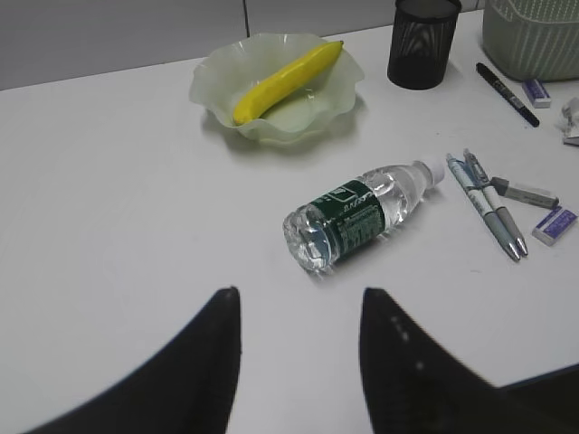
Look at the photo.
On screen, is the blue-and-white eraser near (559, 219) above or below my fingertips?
above
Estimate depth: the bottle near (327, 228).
around 36.8 centimeters
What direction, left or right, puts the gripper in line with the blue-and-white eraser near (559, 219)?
right
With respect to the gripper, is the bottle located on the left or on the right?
right
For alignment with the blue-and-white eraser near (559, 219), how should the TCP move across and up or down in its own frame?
right by 25.5 centimeters and down by 9.7 centimeters
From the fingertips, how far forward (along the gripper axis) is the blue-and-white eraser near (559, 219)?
around 30.0 centimeters
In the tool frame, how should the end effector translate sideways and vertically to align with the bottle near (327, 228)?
right by 2.6 centimeters and down by 7.8 centimeters
